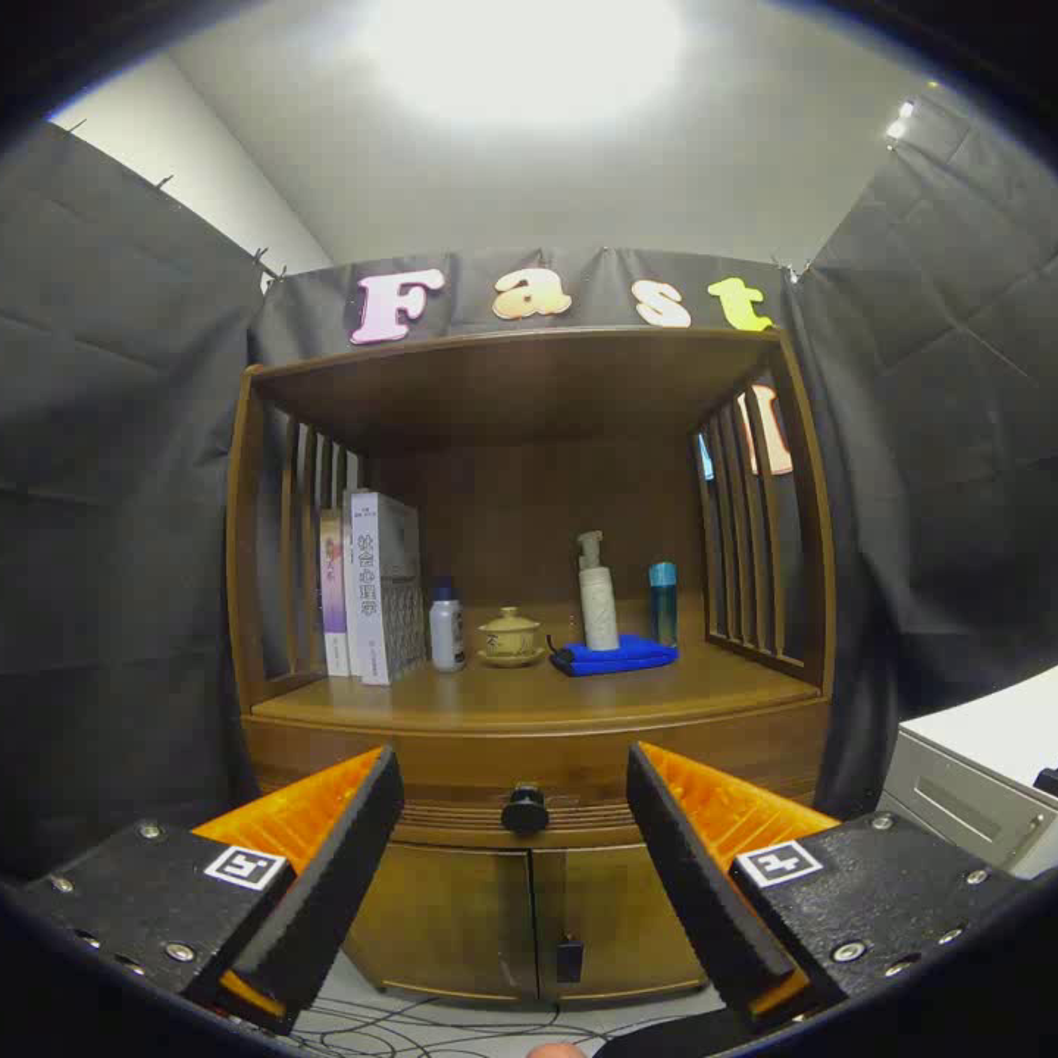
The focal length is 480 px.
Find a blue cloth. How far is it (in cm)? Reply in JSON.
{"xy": [638, 651], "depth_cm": 55.2}
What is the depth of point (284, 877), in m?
0.062
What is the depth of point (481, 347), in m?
0.421
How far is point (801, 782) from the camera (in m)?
0.326
